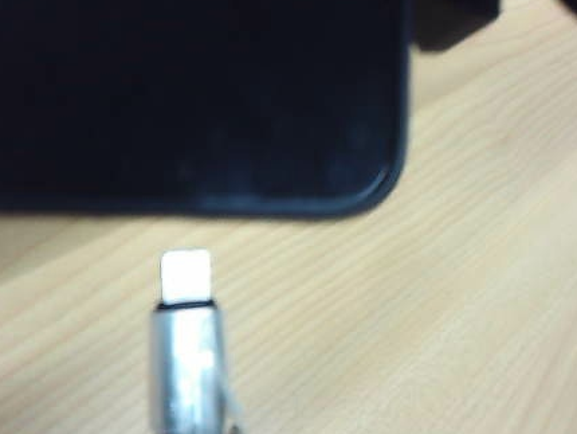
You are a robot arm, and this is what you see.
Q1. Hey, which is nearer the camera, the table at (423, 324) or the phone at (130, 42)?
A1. The phone

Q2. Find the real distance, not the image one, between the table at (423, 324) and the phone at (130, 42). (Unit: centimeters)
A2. 18.4 centimeters

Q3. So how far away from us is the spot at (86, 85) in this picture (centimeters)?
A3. 8.3 centimeters

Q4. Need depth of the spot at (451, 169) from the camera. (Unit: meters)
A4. 0.291 meters

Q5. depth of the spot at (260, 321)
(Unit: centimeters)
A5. 19.9 centimeters

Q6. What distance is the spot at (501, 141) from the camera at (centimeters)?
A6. 32.5 centimeters

